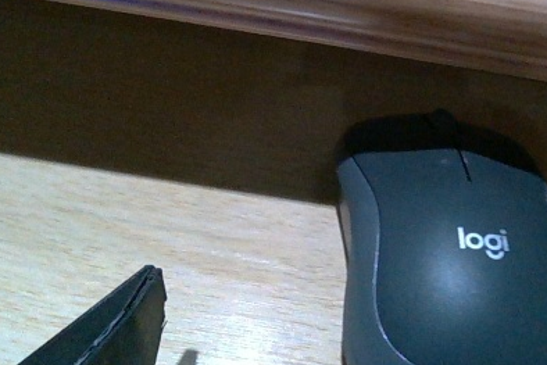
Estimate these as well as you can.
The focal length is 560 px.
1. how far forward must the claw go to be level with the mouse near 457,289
0.013 metres
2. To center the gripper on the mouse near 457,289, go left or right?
right
